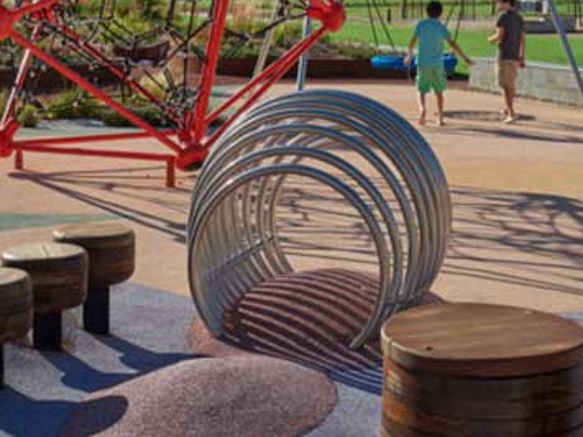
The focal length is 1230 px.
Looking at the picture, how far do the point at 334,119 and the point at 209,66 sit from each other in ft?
16.6

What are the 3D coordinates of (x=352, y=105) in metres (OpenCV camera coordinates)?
(0.31, -0.58, 6.35)

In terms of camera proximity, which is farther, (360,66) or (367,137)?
(360,66)

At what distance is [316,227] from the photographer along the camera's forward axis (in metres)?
9.53

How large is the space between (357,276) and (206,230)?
1369mm

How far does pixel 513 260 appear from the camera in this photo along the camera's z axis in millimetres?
8494

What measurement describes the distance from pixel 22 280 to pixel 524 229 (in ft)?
15.9

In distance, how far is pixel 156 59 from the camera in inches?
1024

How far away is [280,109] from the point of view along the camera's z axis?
251 inches

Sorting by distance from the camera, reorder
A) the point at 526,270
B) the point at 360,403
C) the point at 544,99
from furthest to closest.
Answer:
the point at 544,99 > the point at 526,270 > the point at 360,403

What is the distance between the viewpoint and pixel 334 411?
536cm

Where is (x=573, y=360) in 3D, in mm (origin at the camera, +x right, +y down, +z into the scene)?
(946, 474, 4151)

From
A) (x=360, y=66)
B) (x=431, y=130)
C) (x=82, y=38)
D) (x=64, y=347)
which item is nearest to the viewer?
(x=64, y=347)

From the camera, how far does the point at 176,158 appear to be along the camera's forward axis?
39.3 feet

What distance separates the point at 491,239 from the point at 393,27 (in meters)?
39.0

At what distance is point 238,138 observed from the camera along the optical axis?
632 cm

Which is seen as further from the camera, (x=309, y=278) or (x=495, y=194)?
(x=495, y=194)

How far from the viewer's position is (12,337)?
5757mm

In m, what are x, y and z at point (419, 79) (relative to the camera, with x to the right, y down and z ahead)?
(1.70, -1.84, 16.26)

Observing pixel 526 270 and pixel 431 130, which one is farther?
pixel 431 130

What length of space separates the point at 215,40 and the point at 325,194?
1752 millimetres

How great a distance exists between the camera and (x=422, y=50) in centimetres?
1597

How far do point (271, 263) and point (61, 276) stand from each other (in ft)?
5.35
